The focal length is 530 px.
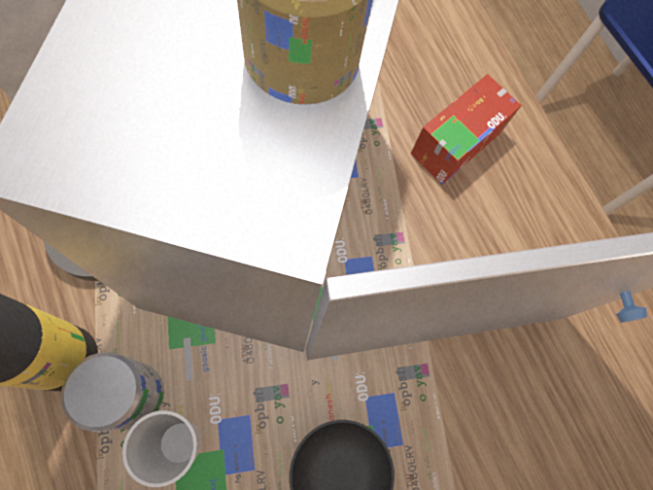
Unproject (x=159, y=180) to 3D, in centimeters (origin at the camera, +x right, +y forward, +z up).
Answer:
(-10.0, 32.3, 3.9)

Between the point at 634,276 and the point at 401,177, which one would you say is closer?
the point at 634,276

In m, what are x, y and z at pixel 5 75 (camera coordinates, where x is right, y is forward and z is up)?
(-0.593, 1.005, 0.314)

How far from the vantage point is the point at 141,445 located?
54.8cm

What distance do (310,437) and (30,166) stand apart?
1.362ft

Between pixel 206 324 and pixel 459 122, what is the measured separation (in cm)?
40.6

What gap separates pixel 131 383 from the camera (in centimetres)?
52.4

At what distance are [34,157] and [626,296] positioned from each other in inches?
20.26

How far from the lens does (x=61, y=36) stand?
0.348m

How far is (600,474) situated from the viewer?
0.632m

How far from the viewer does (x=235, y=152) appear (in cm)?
33.2

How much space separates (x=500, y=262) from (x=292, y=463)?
0.377m

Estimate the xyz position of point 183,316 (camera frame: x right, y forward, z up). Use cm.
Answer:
(-16.5, 61.7, -8.2)

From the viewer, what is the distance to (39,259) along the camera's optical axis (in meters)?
0.665

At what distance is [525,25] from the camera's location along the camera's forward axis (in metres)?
1.738

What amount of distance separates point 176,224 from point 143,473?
0.322 meters

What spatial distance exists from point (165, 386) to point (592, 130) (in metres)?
1.528

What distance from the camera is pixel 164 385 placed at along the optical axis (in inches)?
24.80

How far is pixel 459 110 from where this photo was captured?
0.687 metres
